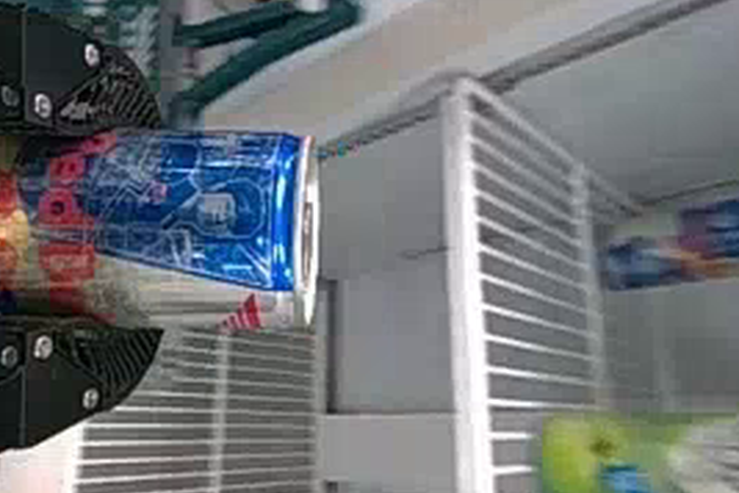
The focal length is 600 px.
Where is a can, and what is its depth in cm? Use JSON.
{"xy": [134, 228], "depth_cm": 13.8}
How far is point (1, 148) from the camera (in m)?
0.150
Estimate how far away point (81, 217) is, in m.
0.138
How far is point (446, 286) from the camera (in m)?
0.754
